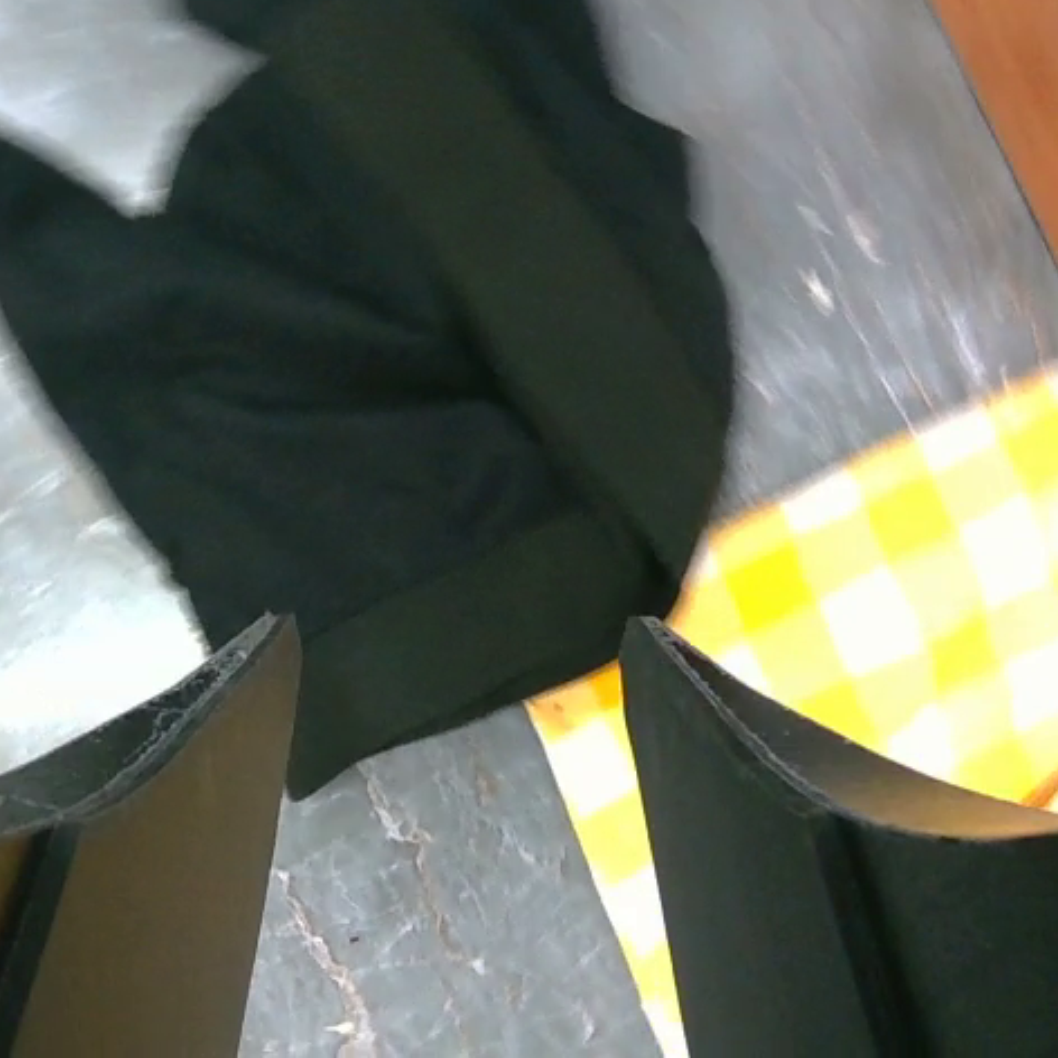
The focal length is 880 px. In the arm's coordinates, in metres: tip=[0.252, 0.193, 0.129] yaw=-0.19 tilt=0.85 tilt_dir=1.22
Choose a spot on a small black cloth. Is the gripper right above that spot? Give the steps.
Small black cloth: at (397, 379)
Going straight down, the gripper lands at: (394, 582)
Gap right in the picture ≈ 0.000 m
Gap up in the picture ≈ 0.058 m
Picture right, in the arm's axes = (cos(yaw), sin(yaw)) = (cos(-0.19), sin(-0.19)) = (0.982, -0.189)
Picture up, in the arm's axes = (-sin(yaw), cos(yaw)) = (0.189, 0.982)
Move = gap right · picture right + gap up · picture up = 0.000 · (0.982, -0.189) + 0.058 · (0.189, 0.982) = (0.011, 0.057) m
New position = tip + move = (0.252, 0.193) + (0.011, 0.057) = (0.263, 0.250) m
Length of the move = √(0.011² + 0.057²) = 0.058 m
Lined up (within 0.02 m)? 0.058 ≥ 0.02, so no
